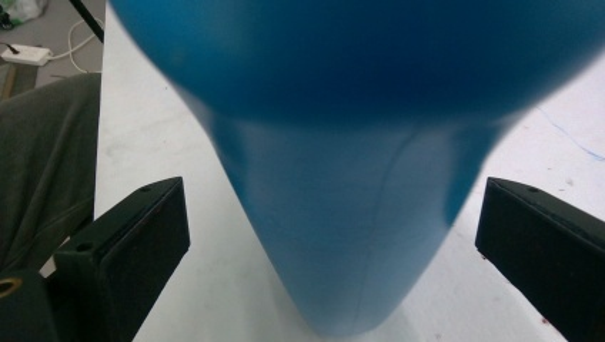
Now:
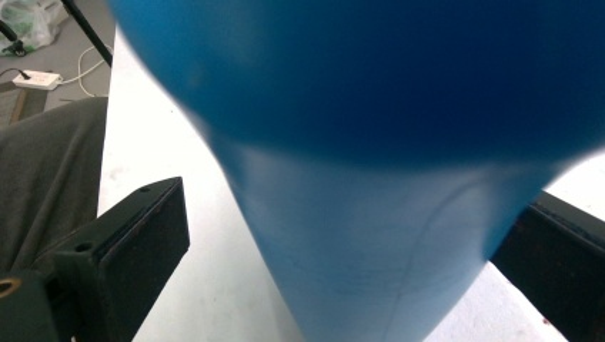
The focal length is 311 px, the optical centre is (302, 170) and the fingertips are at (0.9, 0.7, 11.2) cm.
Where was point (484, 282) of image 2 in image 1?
[465, 254]
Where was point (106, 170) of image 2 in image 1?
[102, 147]
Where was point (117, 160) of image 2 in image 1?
[113, 136]
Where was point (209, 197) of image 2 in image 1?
[202, 170]
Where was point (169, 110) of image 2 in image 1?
[163, 87]
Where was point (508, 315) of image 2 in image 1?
[487, 284]
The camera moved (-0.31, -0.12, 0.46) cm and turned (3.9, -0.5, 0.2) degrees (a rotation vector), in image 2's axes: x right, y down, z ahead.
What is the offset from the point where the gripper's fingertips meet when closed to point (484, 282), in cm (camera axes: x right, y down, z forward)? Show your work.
Same point in image 1: (465, 254)
Lens distortion: small
With the camera's turn undone = (465, 254) rotated by (-3.9, 0.5, -0.2) degrees = (472, 277)
Shift in x = 472 - 484 = -12 px
Pixels from centre = 472 - 302 = 170 px
Depth = (focal length · move right - pixels from centre · move ahead) / shift = (311 · (-0.31) - 170 · 0.46) / (-12) = (-96.41 - 78.2) / (-12) = -174.61 / (-12) = 14.6 cm
Right of the camera = (x - centre x) · depth / focal length = (484 - 302) · 14.6 / 311 = 8.5 cm
Down from the camera = (y - centre y) · depth / focal length = (282 - 170) · 14.6 / 311 = 5.3 cm
Offset = (right, down, depth) - fingertips = (8.5, 5.3, 14.6) - (0.9, 0.7, 11.2) = (7.6, 4.6, 3.4) cm
Between the fingers? no
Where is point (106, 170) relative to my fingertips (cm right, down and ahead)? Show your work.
Same point in image 1: (102, 147)
Lens distortion: small
With the camera's turn undone = (102, 147) rotated by (-3.9, 0.5, -0.2) degrees = (106, 169)
Shift in y = 169 - 170 = -1 px, too small to triangulate
Depth by eye ≈ 22.2 cm
Right of the camera = (x - centre x) · depth / focal length = (106 - 302) · 22.2 / 311 = -14.0 cm
Down from the camera = (y - centre y) · depth / focal length = (170 - 170) · 22.2 / 311 = 0.0 cm
Offset = (right, down, depth) - fingertips = (-14.0, 0.0, 22.2) - (0.9, 0.7, 11.2) = (-14.9, -0.7, 11.0) cm
Between the fingers? no
